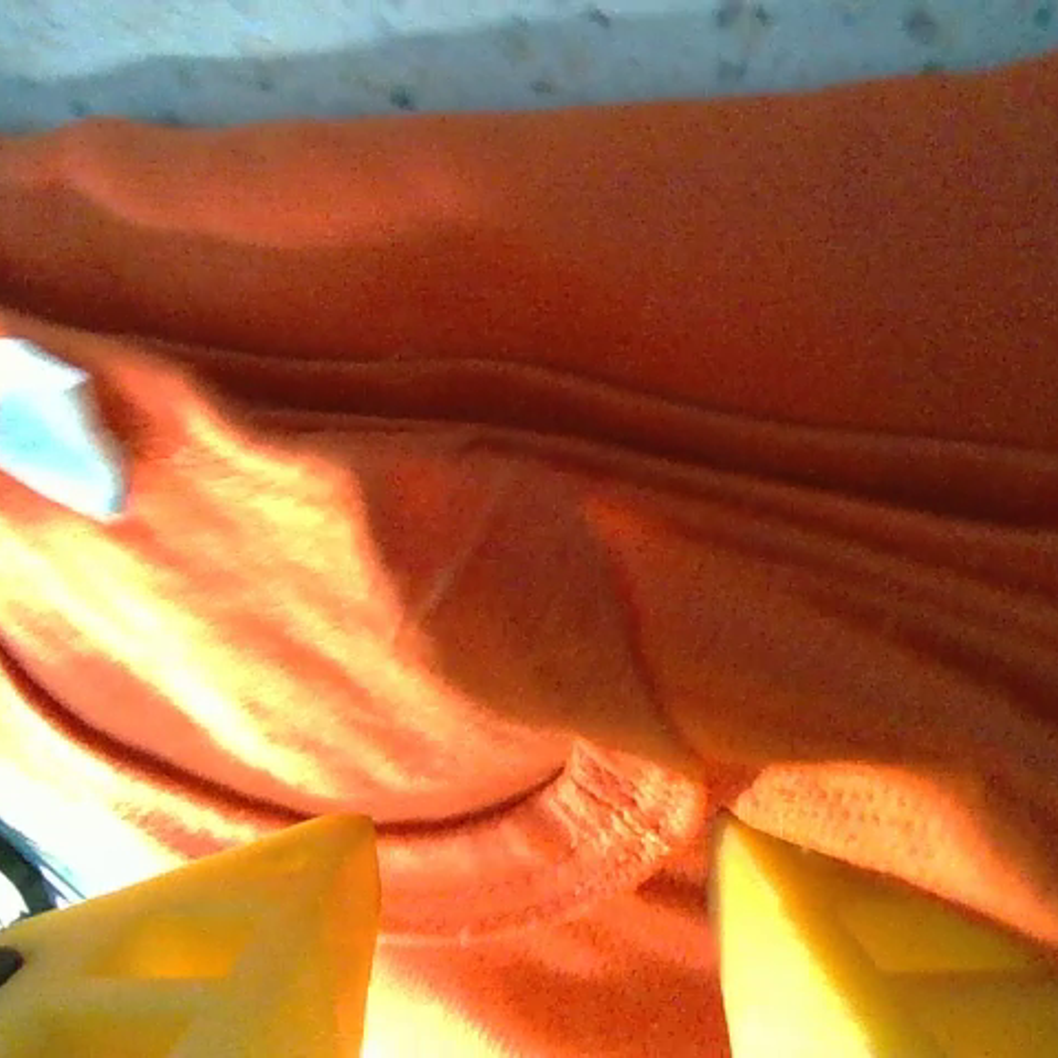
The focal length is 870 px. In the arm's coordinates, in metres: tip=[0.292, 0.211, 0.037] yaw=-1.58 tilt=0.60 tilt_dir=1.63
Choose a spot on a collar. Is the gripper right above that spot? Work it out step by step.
Collar: pixel (591, 805)
Going straight down, the gripper lands at: (566, 830)
Offset right in the picture: about 0.002 m
Offset up in the picture: about 0.005 m
Picture right, in the arm's axes = (cos(yaw), sin(yaw)) = (cos(-1.58), sin(-1.58)) = (-0.009, -1.000)
Picture up, in the arm's axes = (-sin(yaw), cos(yaw)) = (1.000, -0.009)
Move = offset right * picture right + offset up * picture up = 0.002 * (-0.009, -1.000) + 0.005 * (1.000, -0.009) = (0.005, -0.002) m
Target = tip + move = (0.292, 0.211) + (0.005, -0.002) = (0.297, 0.209) m
Distance to move = sqrt(0.005^2 + (-0.002)^2) = 0.005 m
Lined up (within 0.02 m)? 0.005 < 0.02, so yes
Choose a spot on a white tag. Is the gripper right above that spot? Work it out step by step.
White tag: pixel (45, 422)
Going straight down, the gripper lands at: (566, 830)
Offset right in the picture: about -0.064 m
Offset up in the picture: about 0.040 m
Picture right, in the arm's axes = (cos(yaw), sin(yaw)) = (cos(-1.58), sin(-1.58)) = (-0.009, -1.000)
Picture up, in the arm's axes = (-sin(yaw), cos(yaw)) = (1.000, -0.009)
Move = offset right * picture right + offset up * picture up = -0.064 * (-0.009, -1.000) + 0.040 * (1.000, -0.009) = (0.041, 0.064) m
Target = tip + move = (0.292, 0.211) + (0.041, 0.064) = (0.333, 0.275) m
Distance to move = sqrt(0.041^2 + 0.064^2) = 0.076 m
Lined up (within 0.02 m)? 0.076 >= 0.02, so no
